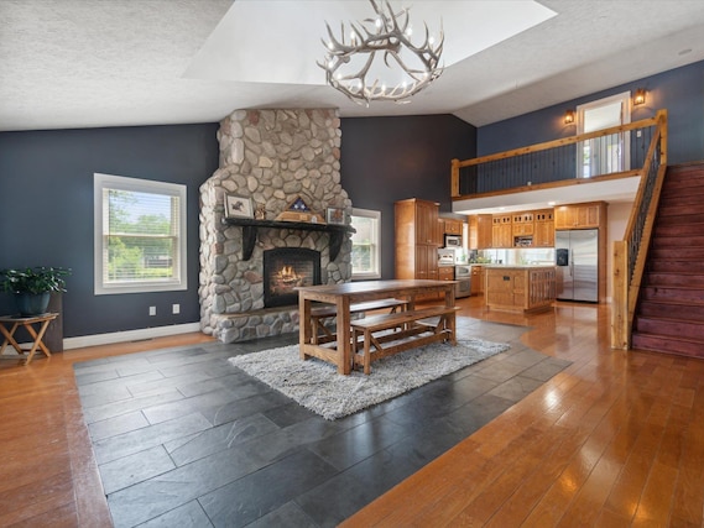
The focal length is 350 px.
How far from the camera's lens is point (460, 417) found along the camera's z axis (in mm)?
2294

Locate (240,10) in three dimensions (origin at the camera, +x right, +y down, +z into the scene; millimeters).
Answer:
(-1150, -2638, 3704)

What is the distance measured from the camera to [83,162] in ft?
13.7

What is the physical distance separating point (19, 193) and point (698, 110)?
1065 cm

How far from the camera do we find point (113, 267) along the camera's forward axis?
14.6 feet

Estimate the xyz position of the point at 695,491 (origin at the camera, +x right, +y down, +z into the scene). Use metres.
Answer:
(1.54, 1.02, 1.52)

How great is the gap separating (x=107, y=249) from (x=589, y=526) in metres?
5.08

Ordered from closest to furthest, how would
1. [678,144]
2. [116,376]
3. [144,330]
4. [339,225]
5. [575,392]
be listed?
1. [575,392]
2. [116,376]
3. [144,330]
4. [339,225]
5. [678,144]

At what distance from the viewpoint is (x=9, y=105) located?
127 inches

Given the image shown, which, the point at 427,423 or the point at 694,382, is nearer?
the point at 427,423

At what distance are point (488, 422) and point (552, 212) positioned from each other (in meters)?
7.48

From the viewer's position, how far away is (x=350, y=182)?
6.75m

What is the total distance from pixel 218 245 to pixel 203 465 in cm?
323

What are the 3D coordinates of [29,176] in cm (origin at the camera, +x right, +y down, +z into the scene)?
(-345, -94, 389)

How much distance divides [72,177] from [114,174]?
0.40 meters

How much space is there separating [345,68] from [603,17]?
11.5ft

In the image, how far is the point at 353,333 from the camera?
3.35m

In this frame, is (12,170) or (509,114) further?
(509,114)

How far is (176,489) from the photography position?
1.65m

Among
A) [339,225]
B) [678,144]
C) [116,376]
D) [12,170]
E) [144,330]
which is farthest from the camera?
[678,144]

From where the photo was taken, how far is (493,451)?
1877 mm

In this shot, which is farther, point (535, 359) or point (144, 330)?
point (144, 330)

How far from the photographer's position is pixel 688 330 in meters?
3.61
